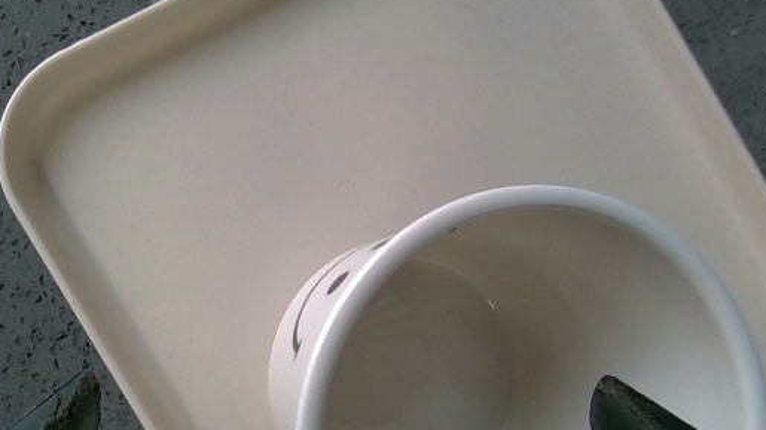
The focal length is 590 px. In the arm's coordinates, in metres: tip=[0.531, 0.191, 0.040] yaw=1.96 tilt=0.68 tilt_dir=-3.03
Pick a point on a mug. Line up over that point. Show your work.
Mug: at (441, 356)
Spot straight below the gripper: (335, 387)
Gap right in the picture ≈ 0.062 m
Gap up in the picture ≈ 0.003 m
Picture right, in the arm's axes = (cos(yaw), sin(yaw)) = (cos(1.96), sin(1.96)) = (-0.379, 0.925)
Picture up, in the arm's axes = (-sin(yaw), cos(yaw)) = (-0.925, -0.379)
Move = gap right × picture right + gap up × picture up = 0.062 × (-0.379, 0.925) + 0.003 × (-0.925, -0.379) = (-0.026, 0.056) m
Target = tip + move = (0.531, 0.191) + (-0.026, 0.056) = (0.505, 0.247) m
Length of the move = √((-0.026)² + 0.056²) = 0.062 m
Lined up already (within 0.02 m)? 0.062 ≥ 0.02, so no
